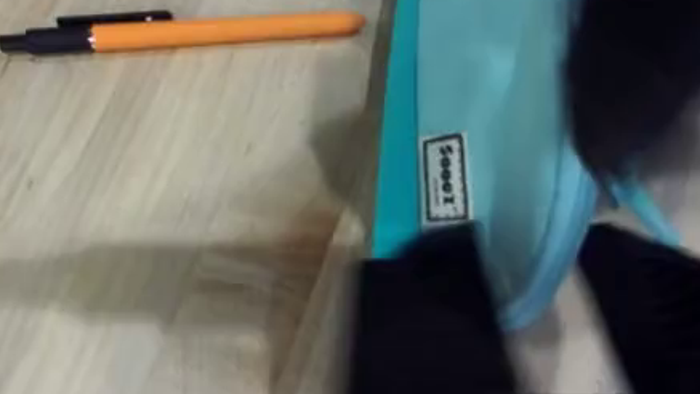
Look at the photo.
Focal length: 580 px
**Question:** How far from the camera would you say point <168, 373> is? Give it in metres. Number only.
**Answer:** 0.230

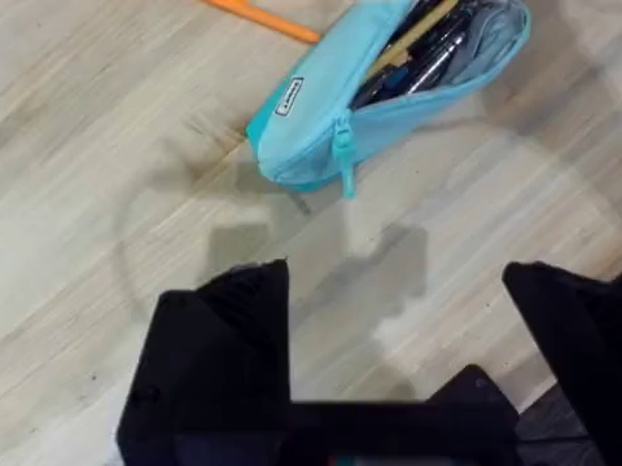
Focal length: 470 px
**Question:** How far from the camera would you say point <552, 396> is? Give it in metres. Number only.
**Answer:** 0.455

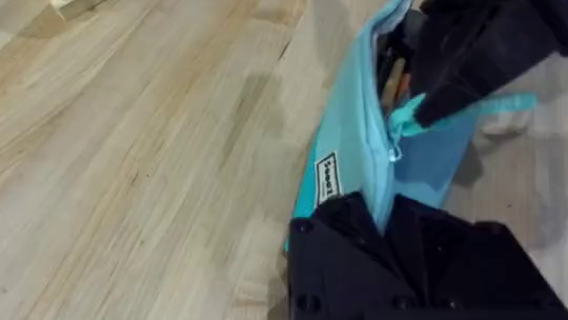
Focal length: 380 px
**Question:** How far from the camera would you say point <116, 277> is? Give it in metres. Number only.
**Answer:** 0.237

